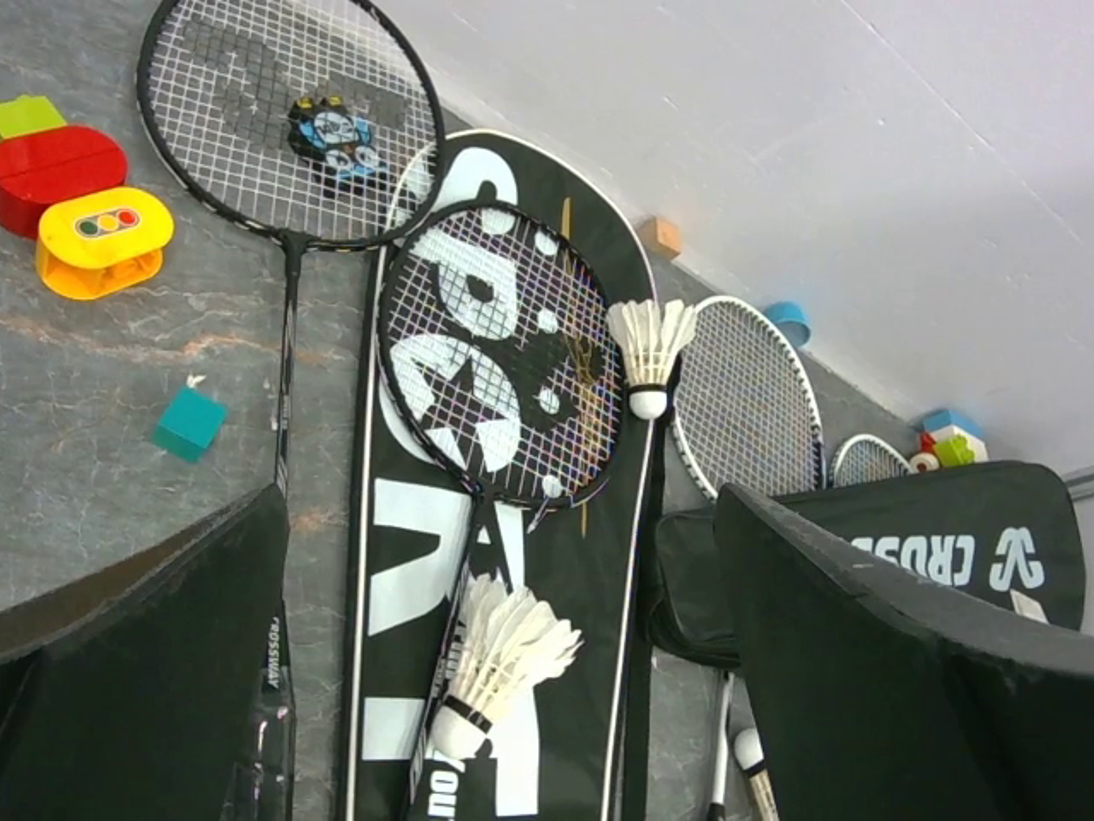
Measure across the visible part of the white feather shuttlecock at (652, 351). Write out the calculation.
Physical size ≈ 8.5 cm
Edges: (652, 300), (652, 418)
Apparent size = 418 - 300 = 118 px
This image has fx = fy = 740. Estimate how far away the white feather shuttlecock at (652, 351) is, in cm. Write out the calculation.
Depth = focal length * physical size / apparent size = 740 * 8.5 / 118 = 53.3 cm
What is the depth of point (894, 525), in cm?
68.5
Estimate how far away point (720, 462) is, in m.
0.60
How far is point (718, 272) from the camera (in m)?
0.72
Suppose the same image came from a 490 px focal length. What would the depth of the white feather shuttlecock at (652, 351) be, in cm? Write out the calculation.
Depth = focal length * physical size / apparent size = 490 * 8.5 / 118 = 35.3 cm
